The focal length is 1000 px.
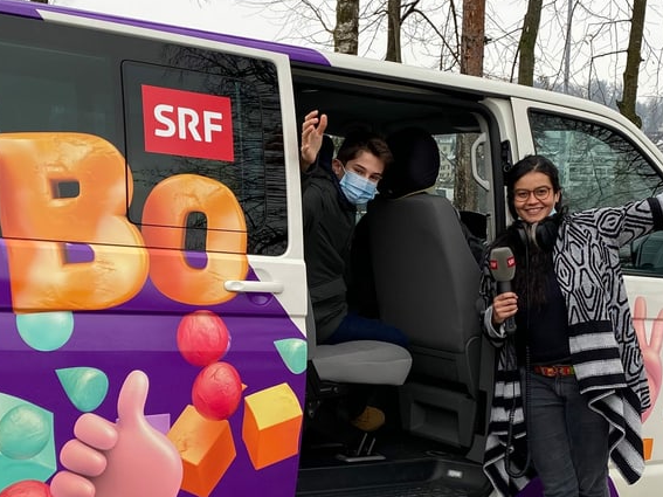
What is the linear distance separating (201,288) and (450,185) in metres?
1.89

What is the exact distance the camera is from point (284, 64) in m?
3.35

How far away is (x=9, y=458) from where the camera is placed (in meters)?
2.62

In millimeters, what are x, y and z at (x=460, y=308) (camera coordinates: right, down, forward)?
(530, 248, 4167)

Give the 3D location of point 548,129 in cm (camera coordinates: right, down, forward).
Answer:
(90, -49, 424)

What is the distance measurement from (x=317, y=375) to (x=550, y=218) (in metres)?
1.06

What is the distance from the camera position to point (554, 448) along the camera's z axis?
12.2 ft

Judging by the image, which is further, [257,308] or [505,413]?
[505,413]

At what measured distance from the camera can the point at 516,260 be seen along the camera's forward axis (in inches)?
150

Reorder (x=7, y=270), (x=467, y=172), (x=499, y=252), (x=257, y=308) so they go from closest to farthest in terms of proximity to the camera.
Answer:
(x=7, y=270), (x=257, y=308), (x=499, y=252), (x=467, y=172)

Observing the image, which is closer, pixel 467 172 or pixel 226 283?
pixel 226 283

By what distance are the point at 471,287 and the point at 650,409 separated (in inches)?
35.5

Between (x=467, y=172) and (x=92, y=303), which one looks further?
(x=467, y=172)

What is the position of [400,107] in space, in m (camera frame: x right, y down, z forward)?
(0.30, -0.61, 4.38)

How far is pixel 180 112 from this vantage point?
304 cm

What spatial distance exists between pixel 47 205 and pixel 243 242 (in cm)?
65

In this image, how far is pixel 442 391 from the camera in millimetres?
4352

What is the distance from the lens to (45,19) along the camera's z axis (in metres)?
2.83

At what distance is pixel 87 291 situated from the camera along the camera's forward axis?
2747 mm

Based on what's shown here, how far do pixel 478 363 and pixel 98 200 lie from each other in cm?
195

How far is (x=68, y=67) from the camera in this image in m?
2.84

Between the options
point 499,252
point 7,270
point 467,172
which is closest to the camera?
point 7,270

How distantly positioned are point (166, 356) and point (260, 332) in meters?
0.34
